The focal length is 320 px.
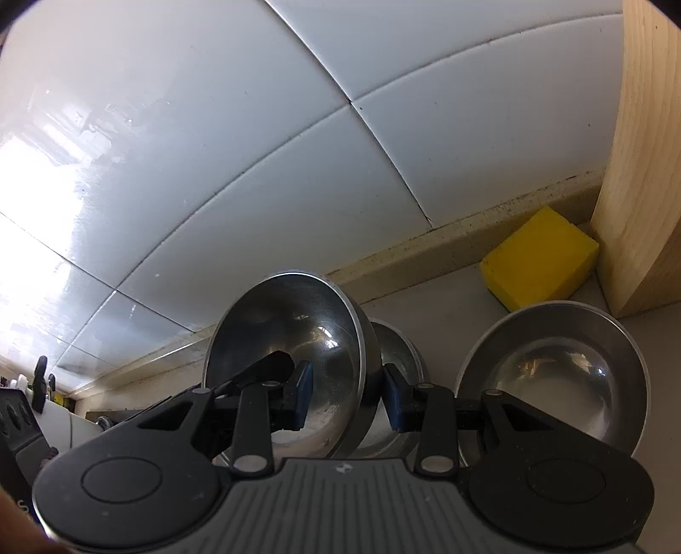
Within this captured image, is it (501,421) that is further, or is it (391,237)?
(391,237)

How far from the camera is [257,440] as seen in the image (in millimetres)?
65

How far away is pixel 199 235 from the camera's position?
0.240m

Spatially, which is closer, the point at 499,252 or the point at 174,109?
the point at 174,109

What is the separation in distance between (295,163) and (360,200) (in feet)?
0.178

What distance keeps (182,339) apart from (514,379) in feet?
1.322

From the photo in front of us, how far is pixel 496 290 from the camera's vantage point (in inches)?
8.03

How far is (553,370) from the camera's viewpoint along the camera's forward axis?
15.4 centimetres

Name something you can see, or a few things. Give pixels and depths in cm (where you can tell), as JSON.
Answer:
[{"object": "tilted steel bowl", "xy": [264, 337], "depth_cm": 18.4}, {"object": "yellow sponge", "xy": [541, 256], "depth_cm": 18.1}, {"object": "wooden board", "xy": [643, 171]}]

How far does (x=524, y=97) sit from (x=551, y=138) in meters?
0.041

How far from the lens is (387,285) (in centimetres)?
27.8

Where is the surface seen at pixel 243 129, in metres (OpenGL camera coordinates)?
(-0.060, 0.100, -0.165)

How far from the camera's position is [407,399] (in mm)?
98

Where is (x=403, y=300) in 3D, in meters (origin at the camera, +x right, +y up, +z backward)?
(0.054, -0.003, -0.276)

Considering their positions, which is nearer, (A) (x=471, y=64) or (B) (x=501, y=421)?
(B) (x=501, y=421)

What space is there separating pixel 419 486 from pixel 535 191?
9.19 inches

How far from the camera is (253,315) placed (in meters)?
0.178

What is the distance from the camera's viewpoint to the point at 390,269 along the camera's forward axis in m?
0.261
